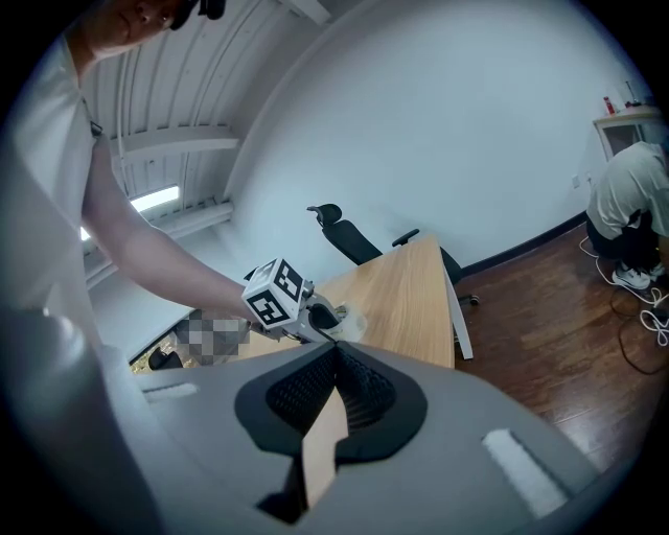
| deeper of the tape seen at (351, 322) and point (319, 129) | point (319, 129) |
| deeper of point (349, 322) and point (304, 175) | point (304, 175) |
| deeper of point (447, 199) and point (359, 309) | point (447, 199) |
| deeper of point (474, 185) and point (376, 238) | point (376, 238) |
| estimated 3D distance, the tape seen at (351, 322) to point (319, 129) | 1585 millimetres |
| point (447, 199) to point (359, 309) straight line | 1191 millimetres |
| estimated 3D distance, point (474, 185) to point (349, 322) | 1339 millimetres |
